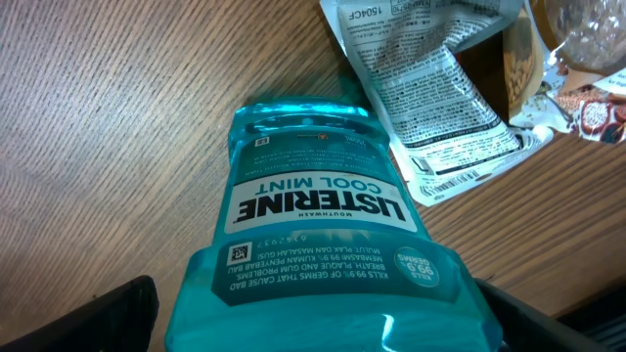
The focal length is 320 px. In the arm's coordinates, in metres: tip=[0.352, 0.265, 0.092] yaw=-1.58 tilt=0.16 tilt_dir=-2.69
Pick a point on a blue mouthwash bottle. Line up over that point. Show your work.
Blue mouthwash bottle: pixel (323, 275)
Going straight down, the gripper lands at: (298, 140)
Gap right in the picture ≈ 0.002 m
Gap up in the picture ≈ 0.026 m (measured in the arm's xy plane; from this camera angle, the point appears below the landing spot)
Picture right, in the arm's axes = (cos(yaw), sin(yaw)) = (cos(-1.58), sin(-1.58)) = (-0.009, -1.000)
Picture up, in the arm's axes = (-sin(yaw), cos(yaw)) = (1.000, -0.009)
Move = gap right · picture right + gap up · picture up = 0.002 · (-0.009, -1.000) + 0.026 · (1.000, -0.009) = (0.026, -0.002) m
New position = tip + move = (0.352, 0.265) + (0.026, -0.002) = (0.378, 0.263) m
Length of the move = √(0.026² + (-0.002)²) = 0.026 m
Lined up before moving (within 0.02 m)? 0.026 ≥ 0.02, so no
